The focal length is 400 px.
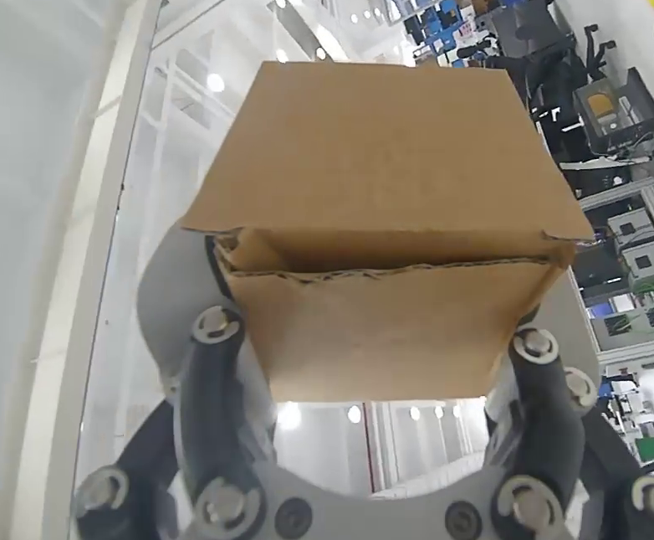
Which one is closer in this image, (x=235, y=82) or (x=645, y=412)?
(x=645, y=412)

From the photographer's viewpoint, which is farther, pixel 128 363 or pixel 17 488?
pixel 128 363

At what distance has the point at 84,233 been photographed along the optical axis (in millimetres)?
6044

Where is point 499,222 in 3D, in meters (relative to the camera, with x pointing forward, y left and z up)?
(0.077, -0.035, 0.010)

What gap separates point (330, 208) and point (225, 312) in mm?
32

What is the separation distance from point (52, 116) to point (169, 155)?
6.610 feet

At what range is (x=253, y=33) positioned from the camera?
931.7 cm

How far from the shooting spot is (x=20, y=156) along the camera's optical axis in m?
6.333

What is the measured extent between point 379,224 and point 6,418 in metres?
7.102

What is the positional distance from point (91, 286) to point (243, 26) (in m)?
7.033

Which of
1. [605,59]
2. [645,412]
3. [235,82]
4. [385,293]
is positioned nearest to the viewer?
[385,293]

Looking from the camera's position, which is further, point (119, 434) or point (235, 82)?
point (235, 82)

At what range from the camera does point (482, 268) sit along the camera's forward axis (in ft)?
0.261

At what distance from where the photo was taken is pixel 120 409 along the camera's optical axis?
239.49 inches

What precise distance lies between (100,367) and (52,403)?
98.1 centimetres

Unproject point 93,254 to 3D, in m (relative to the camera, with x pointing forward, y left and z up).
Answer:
(5.916, 3.261, 0.228)

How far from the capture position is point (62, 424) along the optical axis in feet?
16.590

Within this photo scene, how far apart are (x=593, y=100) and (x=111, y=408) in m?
6.798

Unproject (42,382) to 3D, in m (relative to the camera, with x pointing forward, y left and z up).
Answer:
(5.394, 3.562, -1.399)

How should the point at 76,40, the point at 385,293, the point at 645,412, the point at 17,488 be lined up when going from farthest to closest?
the point at 76,40, the point at 645,412, the point at 17,488, the point at 385,293

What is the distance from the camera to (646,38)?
2022mm

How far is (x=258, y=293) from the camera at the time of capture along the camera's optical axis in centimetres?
8.9

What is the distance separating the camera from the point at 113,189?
6.339 metres
